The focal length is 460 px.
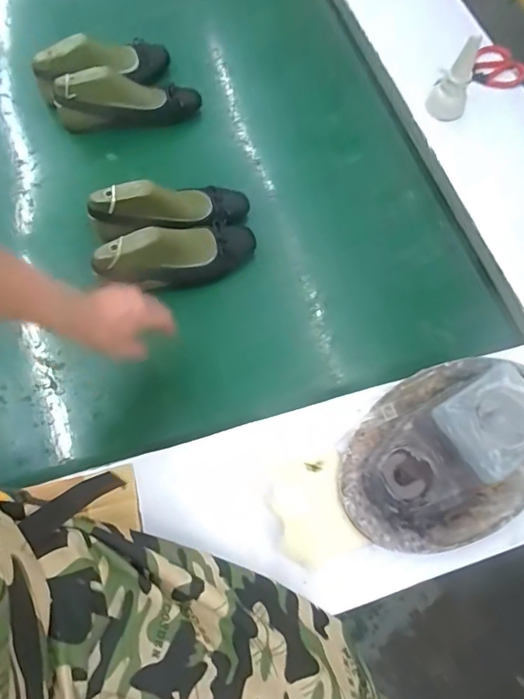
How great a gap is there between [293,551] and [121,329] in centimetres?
34.5

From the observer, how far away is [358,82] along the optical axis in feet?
3.18

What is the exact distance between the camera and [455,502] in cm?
58.7

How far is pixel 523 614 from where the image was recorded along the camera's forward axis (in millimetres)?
1235

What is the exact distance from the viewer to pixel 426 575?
55.6 cm

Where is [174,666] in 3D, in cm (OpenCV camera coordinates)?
(-7.7, 27.9, 40.8)

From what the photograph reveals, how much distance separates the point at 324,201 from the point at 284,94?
25.1 centimetres

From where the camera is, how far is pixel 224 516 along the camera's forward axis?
1.967 feet

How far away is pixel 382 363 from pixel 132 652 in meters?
0.50

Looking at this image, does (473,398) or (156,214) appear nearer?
(473,398)

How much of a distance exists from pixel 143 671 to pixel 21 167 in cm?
82.1

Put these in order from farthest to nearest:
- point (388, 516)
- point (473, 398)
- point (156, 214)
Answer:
point (156, 214)
point (388, 516)
point (473, 398)

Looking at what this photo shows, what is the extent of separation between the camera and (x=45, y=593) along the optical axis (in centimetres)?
36.7

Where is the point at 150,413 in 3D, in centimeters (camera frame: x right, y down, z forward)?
(-16.3, 9.4, 67.8)

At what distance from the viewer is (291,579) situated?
564 mm

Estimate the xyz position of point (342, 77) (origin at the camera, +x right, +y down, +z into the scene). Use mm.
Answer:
(168, -567, 968)

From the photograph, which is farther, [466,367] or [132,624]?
[466,367]

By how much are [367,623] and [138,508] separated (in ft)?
3.39

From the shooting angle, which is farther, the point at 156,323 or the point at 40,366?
the point at 40,366

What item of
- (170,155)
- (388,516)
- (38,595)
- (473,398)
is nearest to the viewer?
(38,595)

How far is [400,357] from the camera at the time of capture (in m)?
0.73

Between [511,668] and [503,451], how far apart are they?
103.1 cm

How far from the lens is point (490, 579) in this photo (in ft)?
4.29
